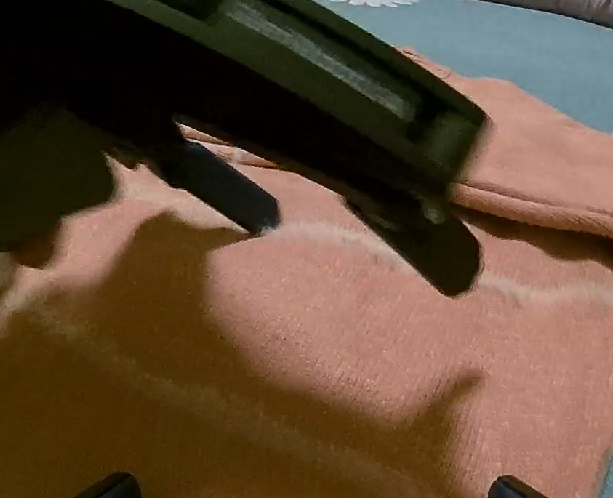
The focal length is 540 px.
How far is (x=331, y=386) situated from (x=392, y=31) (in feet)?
1.532

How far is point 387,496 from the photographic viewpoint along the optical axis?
5.01 inches

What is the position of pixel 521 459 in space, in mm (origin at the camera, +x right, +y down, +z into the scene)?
(59, 56, 131)

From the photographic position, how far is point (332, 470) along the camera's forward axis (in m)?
0.135

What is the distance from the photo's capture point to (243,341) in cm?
17.5

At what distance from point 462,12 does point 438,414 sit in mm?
622

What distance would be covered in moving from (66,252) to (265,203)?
9.0 cm

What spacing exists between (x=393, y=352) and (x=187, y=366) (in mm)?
66

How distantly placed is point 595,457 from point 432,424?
0.161ft

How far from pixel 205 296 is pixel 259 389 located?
49 mm

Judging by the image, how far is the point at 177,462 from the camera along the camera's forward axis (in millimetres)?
139

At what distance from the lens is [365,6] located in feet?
2.105

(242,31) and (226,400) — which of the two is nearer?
(242,31)

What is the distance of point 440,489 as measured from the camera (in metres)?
0.127

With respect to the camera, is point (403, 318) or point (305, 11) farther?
point (403, 318)

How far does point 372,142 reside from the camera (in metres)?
0.094

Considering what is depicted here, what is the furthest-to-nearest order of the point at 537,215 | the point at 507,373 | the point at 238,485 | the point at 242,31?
1. the point at 537,215
2. the point at 507,373
3. the point at 238,485
4. the point at 242,31

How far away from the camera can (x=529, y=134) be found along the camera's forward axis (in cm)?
28.0

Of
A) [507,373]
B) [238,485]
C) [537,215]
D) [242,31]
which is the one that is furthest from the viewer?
[537,215]

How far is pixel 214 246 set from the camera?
0.713ft

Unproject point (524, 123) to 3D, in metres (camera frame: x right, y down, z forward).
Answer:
(0.127, -0.079, 0.298)

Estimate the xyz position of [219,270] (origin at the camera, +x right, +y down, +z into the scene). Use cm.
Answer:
(-3.3, 0.8, 20.5)

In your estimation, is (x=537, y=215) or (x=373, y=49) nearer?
(x=373, y=49)
